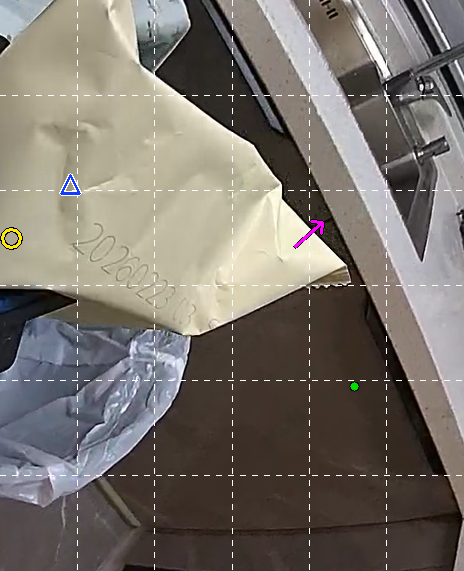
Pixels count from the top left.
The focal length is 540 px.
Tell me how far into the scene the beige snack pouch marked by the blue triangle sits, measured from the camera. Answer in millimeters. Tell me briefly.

It's about 93 millimetres away.

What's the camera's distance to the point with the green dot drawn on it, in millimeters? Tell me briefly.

Roughly 686 millimetres from the viewpoint.

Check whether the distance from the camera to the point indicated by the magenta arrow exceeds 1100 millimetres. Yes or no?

no

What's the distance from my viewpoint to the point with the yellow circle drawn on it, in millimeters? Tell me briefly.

Looks like 91 millimetres.

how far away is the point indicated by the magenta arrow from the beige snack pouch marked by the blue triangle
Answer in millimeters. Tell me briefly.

Just about 522 millimetres.

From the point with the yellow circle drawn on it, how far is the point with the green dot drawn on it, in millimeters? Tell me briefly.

My estimate is 643 millimetres.

